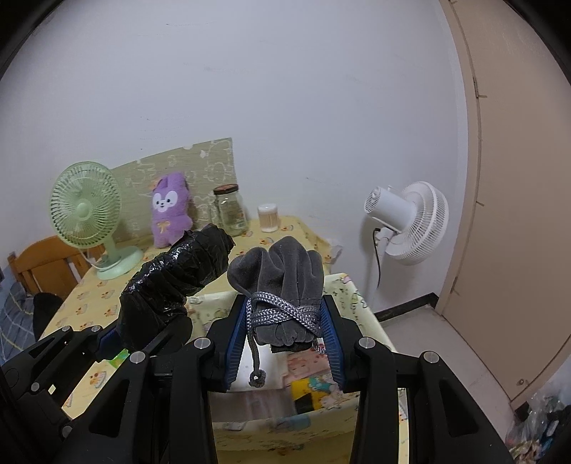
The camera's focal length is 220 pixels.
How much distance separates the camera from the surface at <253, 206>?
around 716 mm
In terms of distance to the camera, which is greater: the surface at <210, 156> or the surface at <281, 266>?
the surface at <210, 156>
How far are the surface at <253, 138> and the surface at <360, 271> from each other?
around 689 mm
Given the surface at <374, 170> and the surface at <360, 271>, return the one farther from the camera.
the surface at <360, 271>
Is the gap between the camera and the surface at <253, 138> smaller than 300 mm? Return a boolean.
false
